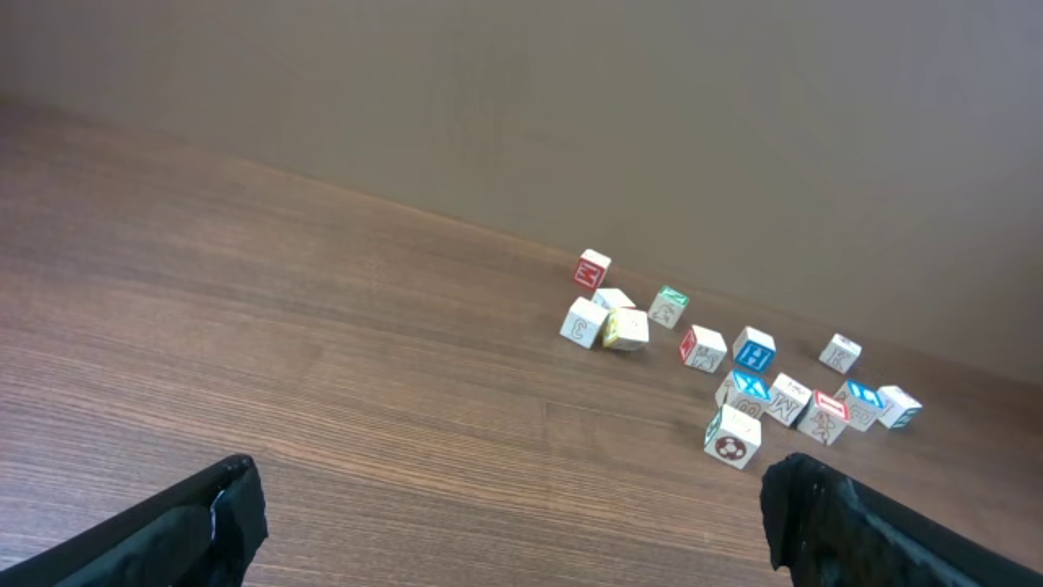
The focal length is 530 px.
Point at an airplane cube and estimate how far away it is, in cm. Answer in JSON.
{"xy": [704, 349], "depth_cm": 49.1}
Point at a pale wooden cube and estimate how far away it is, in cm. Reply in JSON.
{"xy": [729, 441], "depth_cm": 39.1}
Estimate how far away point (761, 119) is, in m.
0.58
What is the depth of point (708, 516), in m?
0.35
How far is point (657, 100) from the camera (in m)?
0.57
